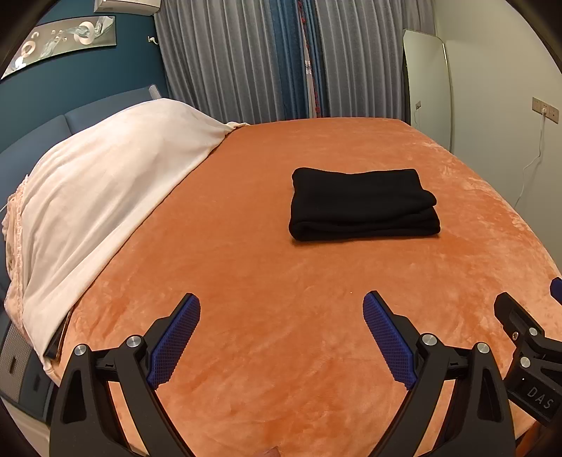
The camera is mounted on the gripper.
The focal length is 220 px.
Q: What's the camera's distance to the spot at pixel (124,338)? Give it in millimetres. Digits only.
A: 249
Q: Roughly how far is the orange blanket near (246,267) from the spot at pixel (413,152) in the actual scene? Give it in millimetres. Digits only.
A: 743
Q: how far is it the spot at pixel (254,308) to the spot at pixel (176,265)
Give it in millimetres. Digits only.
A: 192
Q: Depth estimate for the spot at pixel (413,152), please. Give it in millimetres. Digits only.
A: 678
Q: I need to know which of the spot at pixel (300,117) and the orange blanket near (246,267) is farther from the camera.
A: spot at pixel (300,117)
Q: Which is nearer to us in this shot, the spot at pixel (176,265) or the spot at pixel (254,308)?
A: spot at pixel (254,308)
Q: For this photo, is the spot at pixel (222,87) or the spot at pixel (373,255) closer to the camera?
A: spot at pixel (373,255)
